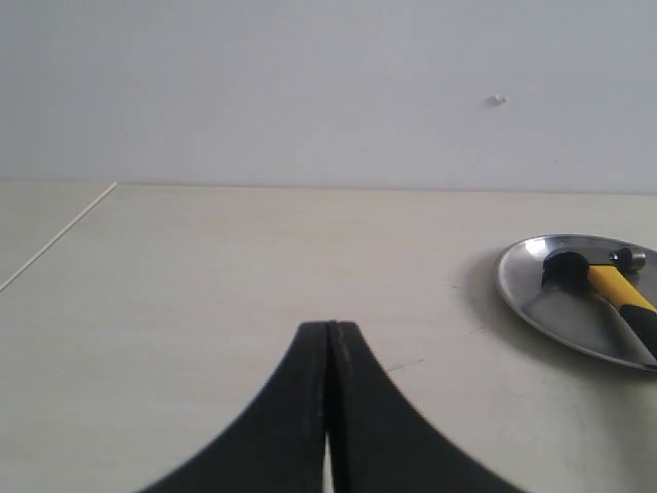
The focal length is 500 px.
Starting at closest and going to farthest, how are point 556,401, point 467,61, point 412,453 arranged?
point 412,453, point 556,401, point 467,61

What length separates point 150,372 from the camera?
396 mm

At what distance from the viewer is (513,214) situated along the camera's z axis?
632 mm

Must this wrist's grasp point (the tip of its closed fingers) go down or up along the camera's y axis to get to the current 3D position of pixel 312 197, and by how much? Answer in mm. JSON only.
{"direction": "up", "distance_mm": 67}

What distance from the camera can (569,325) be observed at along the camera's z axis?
0.438 m

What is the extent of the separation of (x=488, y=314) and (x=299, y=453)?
1.376 feet

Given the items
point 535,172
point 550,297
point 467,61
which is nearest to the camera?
point 550,297

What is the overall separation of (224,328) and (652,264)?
42.2 centimetres

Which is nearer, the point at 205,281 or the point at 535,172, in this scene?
the point at 205,281

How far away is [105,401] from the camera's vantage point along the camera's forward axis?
37.1 cm

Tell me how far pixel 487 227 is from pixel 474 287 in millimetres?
130

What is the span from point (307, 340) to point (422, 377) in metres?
0.309

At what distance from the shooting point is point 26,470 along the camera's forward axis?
0.321 m

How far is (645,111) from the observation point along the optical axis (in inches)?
24.67

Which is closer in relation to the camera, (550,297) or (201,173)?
(550,297)

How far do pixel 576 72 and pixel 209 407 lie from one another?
0.551 metres

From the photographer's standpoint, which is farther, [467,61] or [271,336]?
[467,61]

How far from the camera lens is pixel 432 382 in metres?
0.383

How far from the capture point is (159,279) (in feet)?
1.670

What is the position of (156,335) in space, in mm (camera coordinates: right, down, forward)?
(-145, 96, 434)

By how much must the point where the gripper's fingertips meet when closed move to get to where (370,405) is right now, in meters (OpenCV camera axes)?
(0.005, -0.003, -0.040)

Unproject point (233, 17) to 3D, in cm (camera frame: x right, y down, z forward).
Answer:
(-11.1, -24.5, 60.6)

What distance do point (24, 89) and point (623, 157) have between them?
2.570 ft

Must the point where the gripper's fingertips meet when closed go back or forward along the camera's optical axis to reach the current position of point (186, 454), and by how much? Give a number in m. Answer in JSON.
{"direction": "forward", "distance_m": 0.211}

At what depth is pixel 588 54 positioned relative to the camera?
0.599 metres

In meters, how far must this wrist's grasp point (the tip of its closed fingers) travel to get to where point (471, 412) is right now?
0.278

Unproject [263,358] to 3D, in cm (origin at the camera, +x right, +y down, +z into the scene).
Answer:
(-5.1, 10.9, 40.8)
